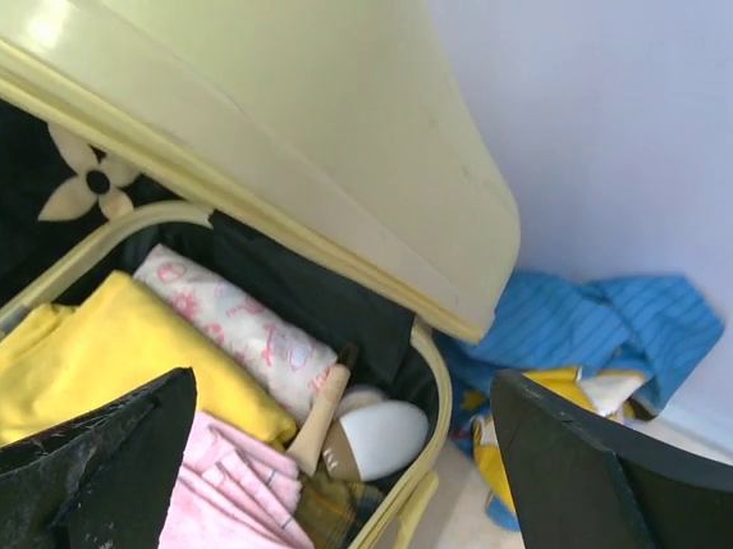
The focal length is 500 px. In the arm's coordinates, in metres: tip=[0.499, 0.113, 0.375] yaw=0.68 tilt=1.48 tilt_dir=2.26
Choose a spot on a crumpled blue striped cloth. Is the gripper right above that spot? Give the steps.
Crumpled blue striped cloth: at (587, 326)
Going straight down, the gripper lands at: (372, 536)
Error right in the picture ≈ 0.174 m
Error up in the picture ≈ 0.146 m
Picture right, in the arm's axes = (cos(yaw), sin(yaw)) = (cos(0.68), sin(0.68)) = (0.778, 0.629)
Picture up, in the arm's axes = (-sin(yaw), cos(yaw)) = (-0.629, 0.778)
Move = error right · picture right + error up · picture up = 0.174 · (0.778, 0.629) + 0.146 · (-0.629, 0.778) = (0.044, 0.223) m
Goal = tip + move = (0.499, 0.113) + (0.044, 0.223) = (0.543, 0.336) m
Length of the move = √(0.044² + 0.223²) = 0.227 m
Lined up (within 0.02 m)? 0.227 ≥ 0.02, so no
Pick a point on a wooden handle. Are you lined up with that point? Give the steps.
Wooden handle: at (317, 422)
Going straight down, the gripper lands at: (372, 536)
Error right in the picture ≈ -0.045 m
Error up in the picture ≈ 0.093 m
Picture right, in the arm's axes = (cos(yaw), sin(yaw)) = (cos(0.68), sin(0.68)) = (0.778, 0.629)
Picture up, in the arm's axes = (-sin(yaw), cos(yaw)) = (-0.629, 0.778)
Move = error right · picture right + error up · picture up = -0.045 · (0.778, 0.629) + 0.093 · (-0.629, 0.778) = (-0.094, 0.044) m
Goal = tip + move = (0.499, 0.113) + (-0.094, 0.044) = (0.405, 0.157) m
Length of the move = √((-0.094)² + 0.044²) = 0.104 m
Lined up (within 0.02 m)? 0.104 ≥ 0.02, so no
